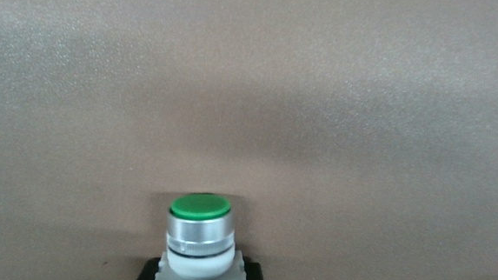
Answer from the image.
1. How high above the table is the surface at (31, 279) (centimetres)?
0.0 centimeters
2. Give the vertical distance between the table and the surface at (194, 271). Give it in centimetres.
2.3 centimeters
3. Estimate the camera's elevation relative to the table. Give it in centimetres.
14.0 centimeters
